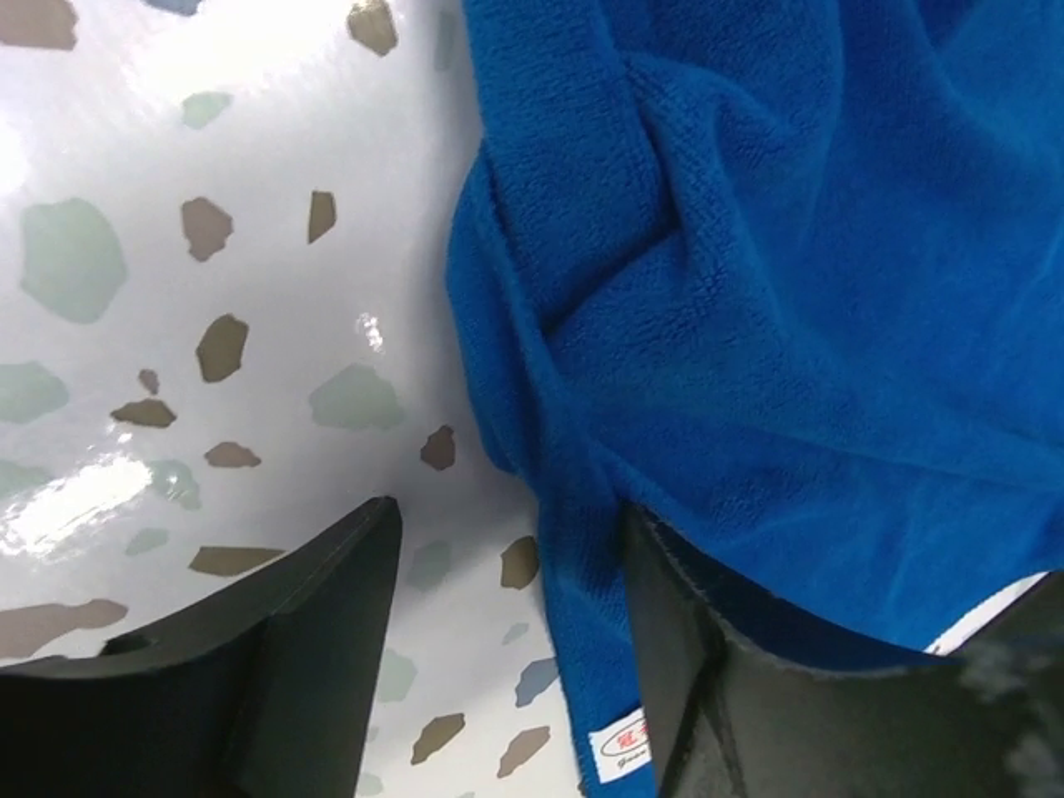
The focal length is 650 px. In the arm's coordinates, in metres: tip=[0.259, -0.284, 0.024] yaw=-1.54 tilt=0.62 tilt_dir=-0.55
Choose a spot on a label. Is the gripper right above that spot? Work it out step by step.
Label: at (622, 743)
Going straight down, the gripper lands at: (488, 486)
Offset right in the picture ≈ 0.045 m
Offset up in the picture ≈ -0.103 m
Picture right, in the arm's axes = (cos(yaw), sin(yaw)) = (cos(-1.54), sin(-1.54)) = (0.031, -1.000)
Picture up, in the arm's axes = (-sin(yaw), cos(yaw)) = (1.000, 0.031)
Move = offset right · picture right + offset up · picture up = 0.045 · (0.031, -1.000) + (-0.103) · (1.000, 0.031) = (-0.102, -0.048) m
New position = tip + move = (0.259, -0.284) + (-0.102, -0.048) = (0.157, -0.332) m
Length of the move = √((-0.102)² + (-0.048)²) = 0.113 m
Lined up (within 0.02 m)? 0.113 ≥ 0.02, so no
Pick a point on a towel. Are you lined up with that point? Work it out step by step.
Towel: at (695, 265)
Going straight down, the gripper lands at: (488, 486)
Offset right in the picture ≈ 0.028 m
Offset up in the picture ≈ 0.057 m
Picture right, in the arm's axes = (cos(yaw), sin(yaw)) = (cos(-1.54), sin(-1.54)) = (0.031, -1.000)
Picture up, in the arm's axes = (-sin(yaw), cos(yaw)) = (1.000, 0.031)
Move = offset right · picture right + offset up · picture up = 0.028 · (0.031, -1.000) + 0.057 · (1.000, 0.031) = (0.058, -0.026) m
New position = tip + move = (0.259, -0.284) + (0.058, -0.026) = (0.317, -0.310) m
Length of the move = √(0.058² + (-0.026)²) = 0.064 m
Lined up (within 0.02 m)? 0.064 ≥ 0.02, so no
